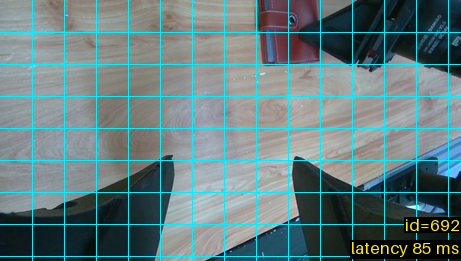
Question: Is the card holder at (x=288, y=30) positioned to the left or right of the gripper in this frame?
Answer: right

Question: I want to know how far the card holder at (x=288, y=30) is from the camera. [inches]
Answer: roughly 11.2 in

